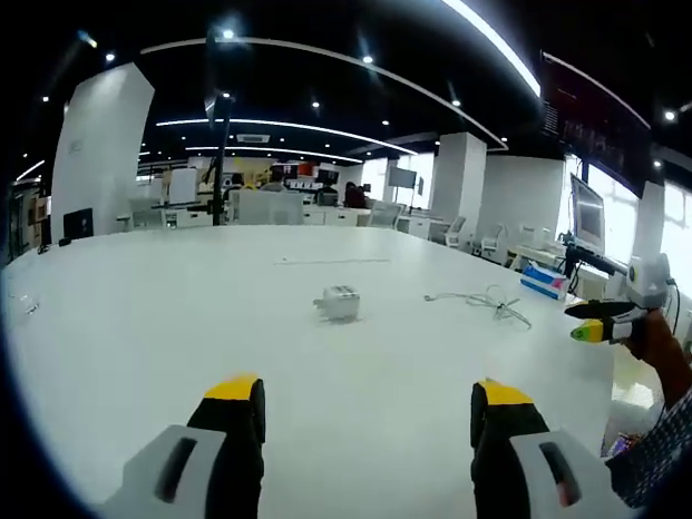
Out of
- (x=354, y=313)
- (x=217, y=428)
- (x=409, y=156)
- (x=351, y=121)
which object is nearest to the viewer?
(x=217, y=428)

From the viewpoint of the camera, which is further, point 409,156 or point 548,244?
point 409,156

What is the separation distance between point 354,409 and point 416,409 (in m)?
0.052

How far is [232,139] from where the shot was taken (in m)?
5.081

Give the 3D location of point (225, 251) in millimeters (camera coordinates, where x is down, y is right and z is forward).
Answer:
(-25, -324, 574)

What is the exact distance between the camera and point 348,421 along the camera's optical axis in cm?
14.7

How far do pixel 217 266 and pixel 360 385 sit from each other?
1.316 feet

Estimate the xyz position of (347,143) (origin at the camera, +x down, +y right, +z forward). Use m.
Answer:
(-3.150, -0.008, 5.814)

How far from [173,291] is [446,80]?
3.608 meters

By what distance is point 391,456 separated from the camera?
0.116 m

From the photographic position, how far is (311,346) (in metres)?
0.240

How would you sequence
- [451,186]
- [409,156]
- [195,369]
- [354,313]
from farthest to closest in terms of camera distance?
[409,156]
[451,186]
[354,313]
[195,369]

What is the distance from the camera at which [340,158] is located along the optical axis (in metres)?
6.112

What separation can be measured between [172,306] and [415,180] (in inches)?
190.14

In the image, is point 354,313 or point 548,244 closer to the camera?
point 354,313

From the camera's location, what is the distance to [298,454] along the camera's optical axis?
0.113m

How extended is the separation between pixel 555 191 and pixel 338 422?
17.654 feet

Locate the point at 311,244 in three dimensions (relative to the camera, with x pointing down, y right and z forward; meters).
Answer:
(-0.048, -0.109, 0.739)

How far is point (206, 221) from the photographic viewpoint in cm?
197.9

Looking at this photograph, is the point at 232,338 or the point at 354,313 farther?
the point at 354,313

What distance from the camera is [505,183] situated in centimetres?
430.3

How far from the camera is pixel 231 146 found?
5.149 metres

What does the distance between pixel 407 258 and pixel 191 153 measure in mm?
6775
